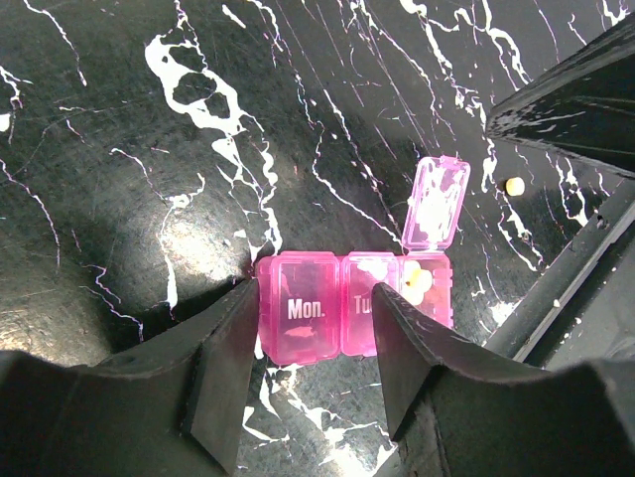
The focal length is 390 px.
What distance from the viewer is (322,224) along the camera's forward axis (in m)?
0.169

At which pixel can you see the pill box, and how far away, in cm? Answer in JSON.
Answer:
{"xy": [299, 313], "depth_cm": 13.7}

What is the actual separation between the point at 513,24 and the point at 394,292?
203mm

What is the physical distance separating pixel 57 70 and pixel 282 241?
97 millimetres

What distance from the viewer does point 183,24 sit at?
0.144m

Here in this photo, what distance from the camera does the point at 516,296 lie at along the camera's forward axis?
0.740ft

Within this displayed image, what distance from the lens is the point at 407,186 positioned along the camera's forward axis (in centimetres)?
19.1

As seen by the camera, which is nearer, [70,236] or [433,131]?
[70,236]

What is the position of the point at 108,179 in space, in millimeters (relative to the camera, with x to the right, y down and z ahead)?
(-72, -21, 131)

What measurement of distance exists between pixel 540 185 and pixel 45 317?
0.261 metres

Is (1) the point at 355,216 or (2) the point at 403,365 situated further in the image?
(1) the point at 355,216

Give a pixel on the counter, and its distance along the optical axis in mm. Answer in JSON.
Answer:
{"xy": [120, 149], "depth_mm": 133}

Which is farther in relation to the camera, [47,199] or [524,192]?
[524,192]

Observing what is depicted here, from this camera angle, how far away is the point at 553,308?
0.267 m

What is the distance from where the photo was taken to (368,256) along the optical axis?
0.504ft

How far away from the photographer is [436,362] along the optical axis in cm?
7.5

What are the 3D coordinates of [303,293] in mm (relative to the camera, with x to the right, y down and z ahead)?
(-6, 18, 139)

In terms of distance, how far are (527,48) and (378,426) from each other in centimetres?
23.9

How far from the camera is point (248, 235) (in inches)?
6.03
